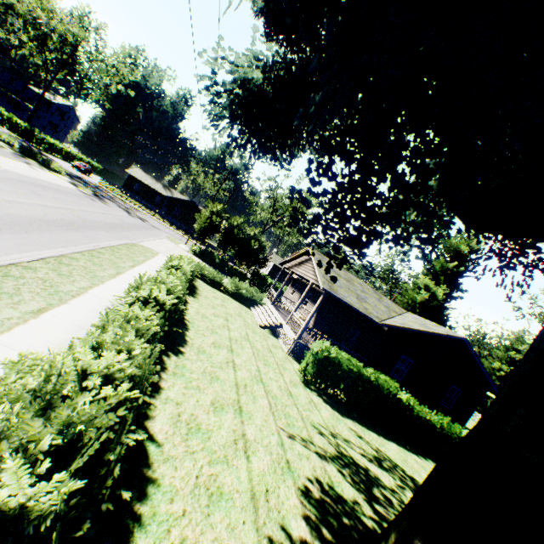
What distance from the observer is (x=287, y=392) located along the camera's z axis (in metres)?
11.1

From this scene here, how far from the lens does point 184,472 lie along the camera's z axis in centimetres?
501

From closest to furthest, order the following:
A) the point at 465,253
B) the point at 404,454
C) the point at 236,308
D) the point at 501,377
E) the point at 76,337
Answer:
the point at 76,337
the point at 404,454
the point at 236,308
the point at 465,253
the point at 501,377

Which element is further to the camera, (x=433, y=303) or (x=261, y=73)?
(x=433, y=303)

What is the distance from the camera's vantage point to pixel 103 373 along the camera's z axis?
14.3 feet

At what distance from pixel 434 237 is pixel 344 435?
30.2ft

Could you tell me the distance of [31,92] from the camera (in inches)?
2254

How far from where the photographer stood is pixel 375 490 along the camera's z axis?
8148mm

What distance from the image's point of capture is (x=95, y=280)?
10.1 m

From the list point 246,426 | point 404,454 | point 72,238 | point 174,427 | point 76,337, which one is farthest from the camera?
point 72,238

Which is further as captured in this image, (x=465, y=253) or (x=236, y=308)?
(x=465, y=253)

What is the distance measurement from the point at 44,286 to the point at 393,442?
15341 millimetres

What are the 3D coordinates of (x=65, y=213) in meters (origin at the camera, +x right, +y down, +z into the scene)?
(-12.73, -3.60, 16.80)

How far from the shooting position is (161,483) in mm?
4582

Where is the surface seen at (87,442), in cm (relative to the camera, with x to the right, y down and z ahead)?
(-217, 200, 320)

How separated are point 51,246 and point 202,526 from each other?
11427 millimetres

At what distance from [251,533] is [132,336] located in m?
4.33

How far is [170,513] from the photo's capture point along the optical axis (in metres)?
4.21

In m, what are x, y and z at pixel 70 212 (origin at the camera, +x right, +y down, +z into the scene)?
(-13.05, -3.82, 17.58)

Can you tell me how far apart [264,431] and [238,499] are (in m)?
2.57

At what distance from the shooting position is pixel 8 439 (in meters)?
2.95

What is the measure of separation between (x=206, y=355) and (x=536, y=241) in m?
13.3

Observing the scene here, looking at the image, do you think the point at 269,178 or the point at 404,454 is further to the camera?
the point at 269,178
